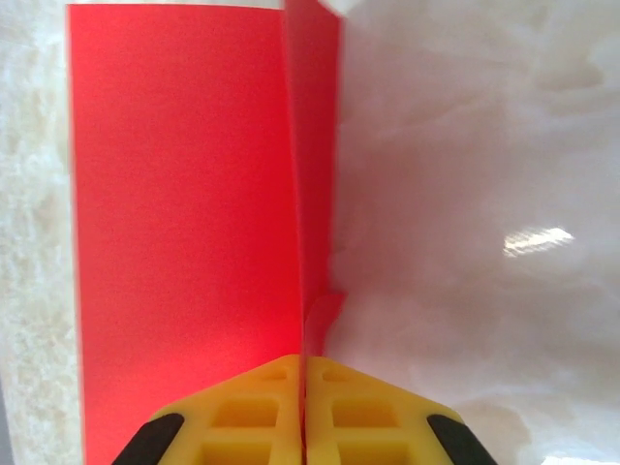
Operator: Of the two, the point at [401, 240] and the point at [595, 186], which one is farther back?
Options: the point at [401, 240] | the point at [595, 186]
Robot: the point at [401, 240]
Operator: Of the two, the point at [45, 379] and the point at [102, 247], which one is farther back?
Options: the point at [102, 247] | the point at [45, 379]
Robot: the point at [45, 379]
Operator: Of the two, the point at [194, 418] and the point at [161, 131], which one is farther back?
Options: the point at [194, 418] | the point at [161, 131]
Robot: the point at [161, 131]
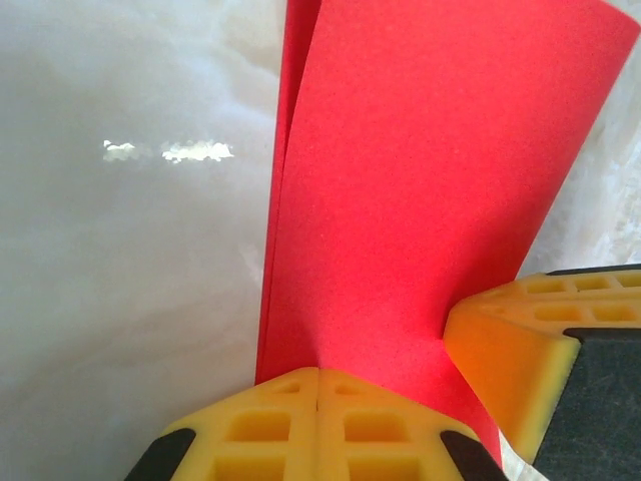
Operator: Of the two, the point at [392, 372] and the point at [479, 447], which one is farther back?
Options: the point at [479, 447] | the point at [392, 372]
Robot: the point at [392, 372]
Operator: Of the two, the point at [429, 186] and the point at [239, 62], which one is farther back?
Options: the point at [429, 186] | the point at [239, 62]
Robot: the point at [429, 186]
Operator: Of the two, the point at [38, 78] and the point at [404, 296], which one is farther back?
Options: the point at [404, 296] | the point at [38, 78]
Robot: the point at [404, 296]
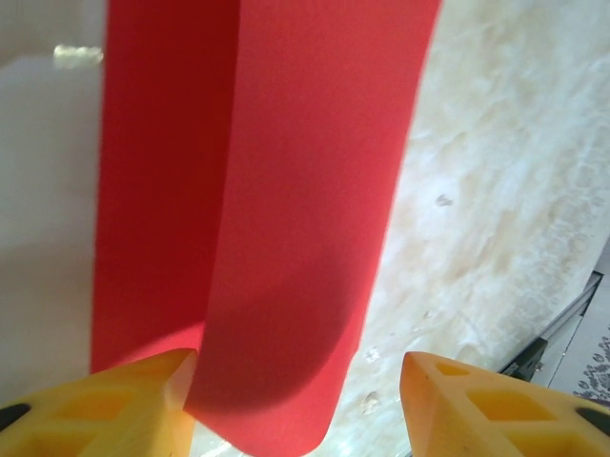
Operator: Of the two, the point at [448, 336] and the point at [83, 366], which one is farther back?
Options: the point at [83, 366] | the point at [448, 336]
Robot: the point at [448, 336]
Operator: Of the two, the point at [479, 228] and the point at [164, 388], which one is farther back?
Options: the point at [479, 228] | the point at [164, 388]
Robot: the point at [479, 228]
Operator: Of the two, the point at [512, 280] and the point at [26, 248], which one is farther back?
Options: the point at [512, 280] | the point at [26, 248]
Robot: the point at [512, 280]
